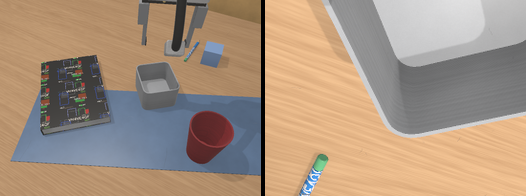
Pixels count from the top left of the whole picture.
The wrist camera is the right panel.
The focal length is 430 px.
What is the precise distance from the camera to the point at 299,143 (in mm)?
319

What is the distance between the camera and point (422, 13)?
0.789 ft

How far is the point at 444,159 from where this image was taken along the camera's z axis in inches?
12.64

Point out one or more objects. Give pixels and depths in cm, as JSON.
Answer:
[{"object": "pen", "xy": [304, 193], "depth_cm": 34.4}, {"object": "bin", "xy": [445, 13], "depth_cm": 23.9}]

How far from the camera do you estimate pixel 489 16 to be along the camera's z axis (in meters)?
0.24
